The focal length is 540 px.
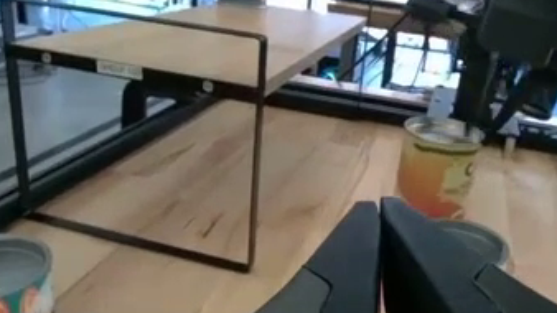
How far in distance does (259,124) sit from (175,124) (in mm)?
348

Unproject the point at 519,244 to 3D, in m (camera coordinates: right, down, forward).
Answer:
(0.225, 0.082, 0.483)

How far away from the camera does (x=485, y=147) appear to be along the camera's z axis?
70.7 cm

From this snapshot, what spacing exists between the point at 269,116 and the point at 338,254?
68.7 centimetres

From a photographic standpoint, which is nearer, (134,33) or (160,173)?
(134,33)

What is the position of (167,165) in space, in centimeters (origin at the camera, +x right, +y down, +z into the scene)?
(-11.9, 0.9, 59.2)

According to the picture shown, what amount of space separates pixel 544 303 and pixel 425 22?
15.75 inches

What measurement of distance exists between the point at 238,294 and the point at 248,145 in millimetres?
284

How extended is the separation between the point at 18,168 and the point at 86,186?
0.083 metres

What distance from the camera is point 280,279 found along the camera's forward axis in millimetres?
416

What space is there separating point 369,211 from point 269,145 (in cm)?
56.4

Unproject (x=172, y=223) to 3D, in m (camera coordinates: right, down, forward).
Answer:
(-0.092, 0.058, 0.483)

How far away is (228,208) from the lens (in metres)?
0.511

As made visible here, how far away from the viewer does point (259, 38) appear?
35.4 centimetres

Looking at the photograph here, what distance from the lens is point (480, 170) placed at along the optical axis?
635 mm

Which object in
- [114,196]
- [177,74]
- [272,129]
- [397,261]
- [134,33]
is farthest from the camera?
[272,129]

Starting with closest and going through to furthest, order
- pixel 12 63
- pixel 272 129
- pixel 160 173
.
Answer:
pixel 12 63, pixel 160 173, pixel 272 129

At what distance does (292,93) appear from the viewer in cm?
79.9

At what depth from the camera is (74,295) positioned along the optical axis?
15.11 inches

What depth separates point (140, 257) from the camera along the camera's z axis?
430 mm

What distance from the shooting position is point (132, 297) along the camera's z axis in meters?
0.387

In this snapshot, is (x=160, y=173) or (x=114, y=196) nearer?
(x=114, y=196)

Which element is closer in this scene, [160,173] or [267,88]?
[267,88]
